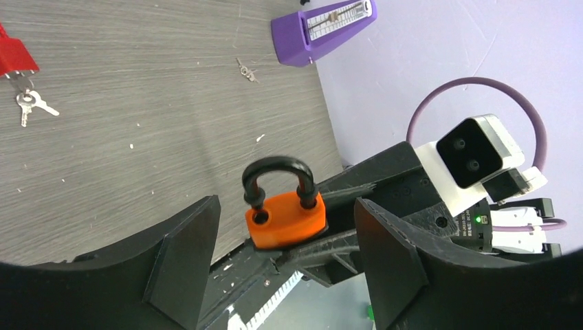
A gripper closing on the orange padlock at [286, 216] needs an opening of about 1.5 inches.
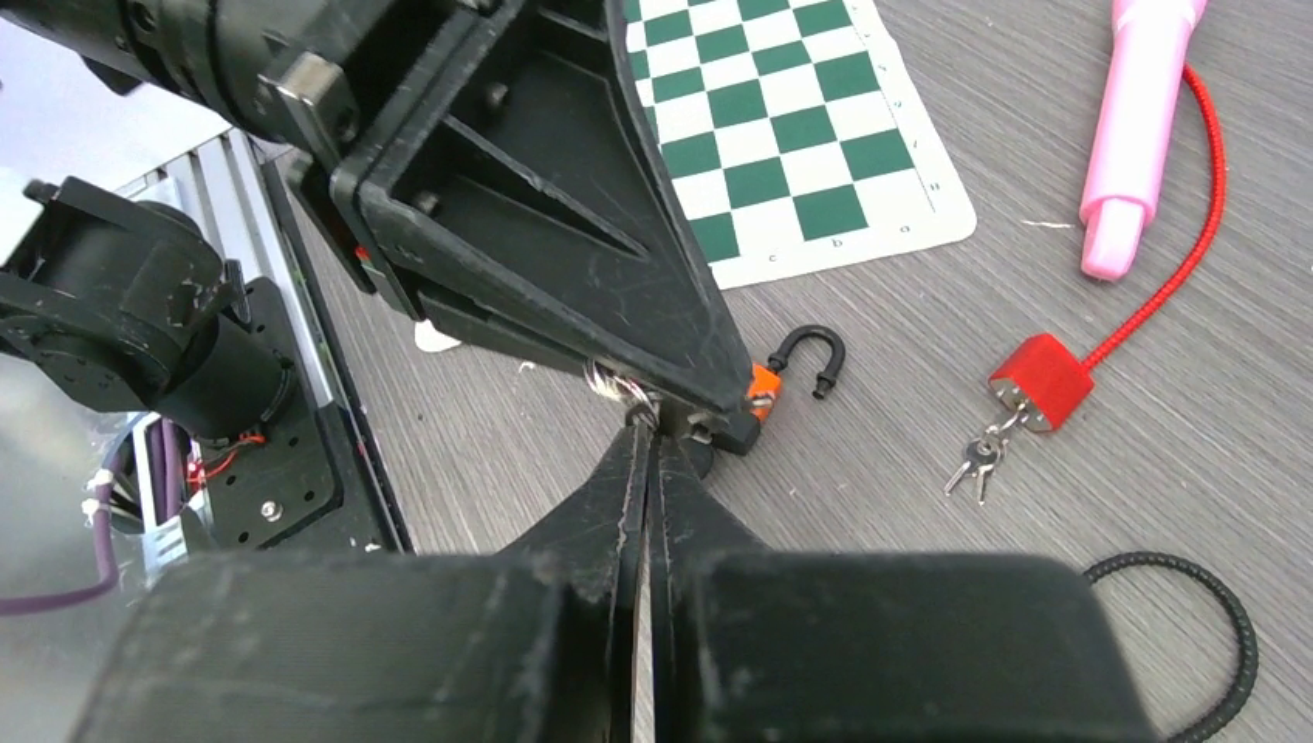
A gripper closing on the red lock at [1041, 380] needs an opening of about 1.4 inches.
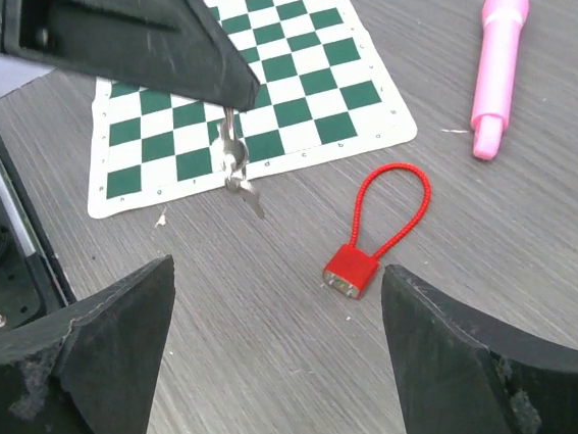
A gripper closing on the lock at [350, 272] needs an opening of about 1.3 inches.
